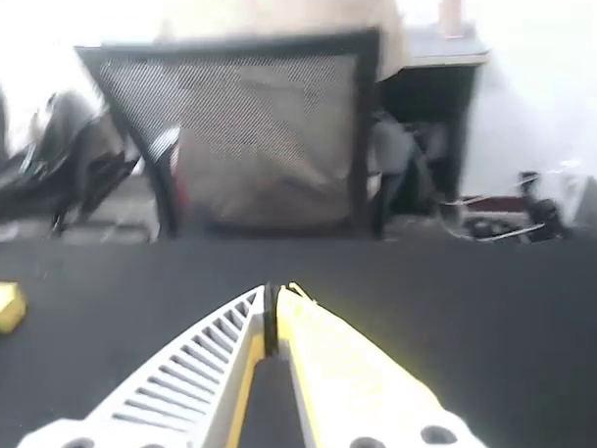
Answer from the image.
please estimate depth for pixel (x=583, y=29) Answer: The depth is 141.8 cm.
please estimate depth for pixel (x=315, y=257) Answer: The depth is 55.5 cm.
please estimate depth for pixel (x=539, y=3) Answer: The depth is 144.2 cm.
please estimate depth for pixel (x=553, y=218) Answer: The depth is 156.7 cm.
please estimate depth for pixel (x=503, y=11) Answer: The depth is 150.2 cm.
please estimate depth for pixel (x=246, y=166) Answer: The depth is 79.6 cm.
